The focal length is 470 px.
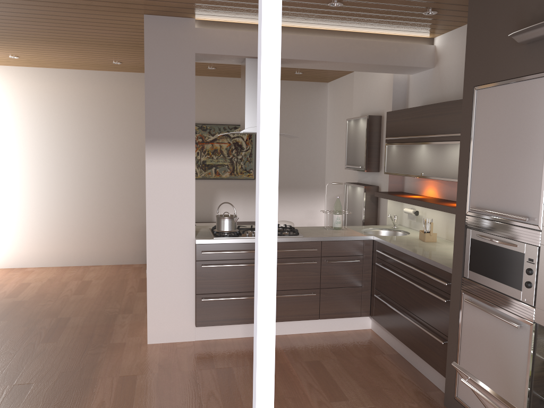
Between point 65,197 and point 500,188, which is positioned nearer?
point 500,188

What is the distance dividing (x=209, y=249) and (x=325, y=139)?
3.77 m

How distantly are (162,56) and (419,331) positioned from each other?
9.55 feet

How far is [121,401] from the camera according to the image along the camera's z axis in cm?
309

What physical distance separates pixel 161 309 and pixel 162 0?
7.99 feet

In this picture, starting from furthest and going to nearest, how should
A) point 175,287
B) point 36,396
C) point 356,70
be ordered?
point 356,70 > point 175,287 > point 36,396

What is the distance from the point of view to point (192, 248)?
4.00 metres

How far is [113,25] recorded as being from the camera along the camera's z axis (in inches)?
160

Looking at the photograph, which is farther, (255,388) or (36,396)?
(36,396)

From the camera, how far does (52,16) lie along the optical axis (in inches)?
150

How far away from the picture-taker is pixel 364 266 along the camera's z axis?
168 inches

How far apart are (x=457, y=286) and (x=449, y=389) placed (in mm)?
687

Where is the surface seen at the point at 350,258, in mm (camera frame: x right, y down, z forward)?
(709, 494, 4237)

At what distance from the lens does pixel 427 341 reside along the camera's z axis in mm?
3376

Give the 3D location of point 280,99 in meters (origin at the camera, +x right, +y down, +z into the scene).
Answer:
(0.13, -1.55, 6.99)

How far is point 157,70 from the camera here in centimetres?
378

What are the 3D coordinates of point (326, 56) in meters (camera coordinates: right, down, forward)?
(0.47, -1.27, 4.06)

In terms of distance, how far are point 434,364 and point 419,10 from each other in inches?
101

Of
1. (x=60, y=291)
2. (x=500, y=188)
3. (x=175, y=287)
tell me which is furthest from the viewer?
(x=60, y=291)

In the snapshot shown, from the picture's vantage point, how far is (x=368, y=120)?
498cm

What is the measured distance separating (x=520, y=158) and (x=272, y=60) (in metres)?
2.28

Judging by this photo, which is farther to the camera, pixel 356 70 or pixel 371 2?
pixel 356 70

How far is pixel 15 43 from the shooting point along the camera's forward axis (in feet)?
15.8
